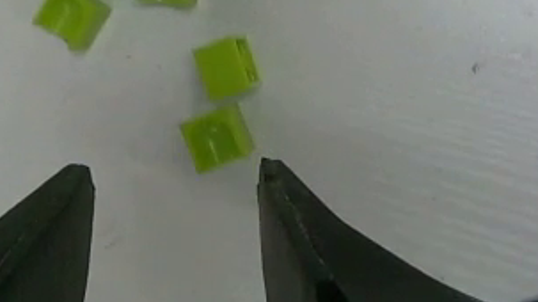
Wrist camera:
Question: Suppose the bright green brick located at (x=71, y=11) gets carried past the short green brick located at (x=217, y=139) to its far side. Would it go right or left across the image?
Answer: right

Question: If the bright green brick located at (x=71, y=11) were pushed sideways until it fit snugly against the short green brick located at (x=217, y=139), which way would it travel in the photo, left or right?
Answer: right

